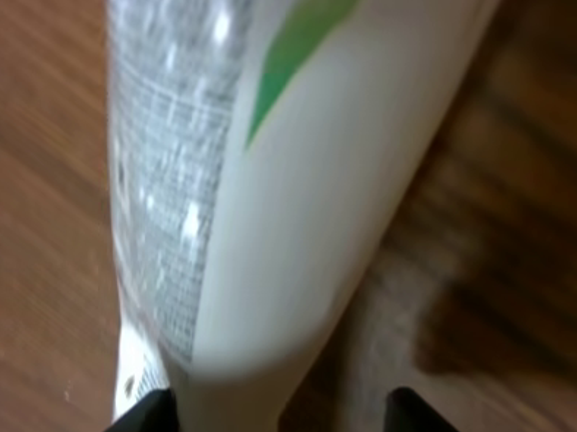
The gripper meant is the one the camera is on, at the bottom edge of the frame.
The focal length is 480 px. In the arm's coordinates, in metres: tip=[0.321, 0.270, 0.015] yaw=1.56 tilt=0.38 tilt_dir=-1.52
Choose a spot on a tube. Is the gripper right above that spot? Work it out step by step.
Tube: pixel (287, 76)
Spot straight below the gripper: (280, 415)
Gap right in the image ≈ 0.001 m
Gap up in the image ≈ 0.065 m
Image right, in the arm's axes = (cos(yaw), sin(yaw)) = (cos(1.56), sin(1.56)) = (0.011, 1.000)
Image up, in the arm's axes = (-sin(yaw), cos(yaw)) = (-1.000, 0.011)
Move = gap right × image right + gap up × image up = 0.001 × (0.011, 1.000) + 0.065 × (-1.000, 0.011) = (-0.065, 0.002) m
Target = tip + move = (0.321, 0.270) + (-0.065, 0.002) = (0.256, 0.272) m
Distance to move = √((-0.065)² + 0.002²) = 0.065 m
Lined up (within 0.02 m)? 0.065 ≥ 0.02, so no
